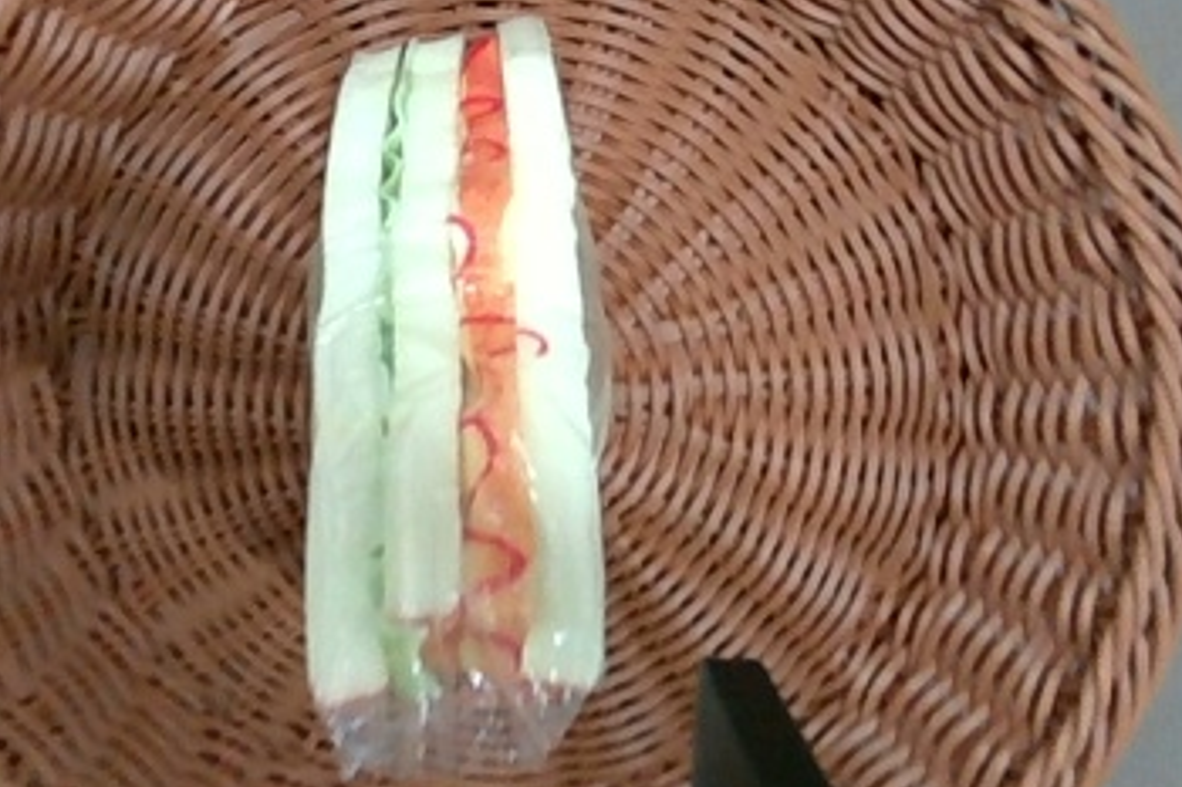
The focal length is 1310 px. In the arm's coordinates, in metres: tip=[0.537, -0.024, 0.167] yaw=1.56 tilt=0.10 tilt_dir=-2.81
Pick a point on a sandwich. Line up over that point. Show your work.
Sandwich: at (457, 403)
Going straight down, the gripper lands at: (352, 559)
Error right in the picture ≈ 0.018 m
Error up in the picture ≈ 0.023 m
Picture right, in the arm's axes = (cos(yaw), sin(yaw)) = (cos(1.56), sin(1.56)) = (0.011, 1.000)
Picture up, in the arm's axes = (-sin(yaw), cos(yaw)) = (-1.000, 0.011)
Move = error right × picture right + error up × picture up = 0.018 × (0.011, 1.000) + 0.023 × (-1.000, 0.011) = (-0.023, 0.018) m
New position = tip + move = (0.537, -0.024) + (-0.023, 0.018) = (0.514, -0.006) m
Length of the move = √((-0.023)² + 0.018²) = 0.029 m
Lined up to begin with (within 0.02 m)? 0.029 ≥ 0.02, so no
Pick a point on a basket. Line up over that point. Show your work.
Basket: at (866, 275)
Going straight down, the gripper lands at: (352, 559)
Error right in the picture ≈ 0.115 m
Error up in the picture ≈ 0.037 m
Picture right, in the arm's axes = (cos(yaw), sin(yaw)) = (cos(1.56), sin(1.56)) = (0.011, 1.000)
Picture up, in the arm's axes = (-sin(yaw), cos(yaw)) = (-1.000, 0.011)
Move = error right × picture right + error up × picture up = 0.115 × (0.011, 1.000) + 0.037 × (-1.000, 0.011) = (-0.036, 0.115) m
New position = tip + move = (0.537, -0.024) + (-0.036, 0.115) = (0.501, 0.091) m
Length of the move = √((-0.036)² + 0.115²) = 0.121 m
Lined up to begin with (within 0.02 m)? 0.121 ≥ 0.02, so no
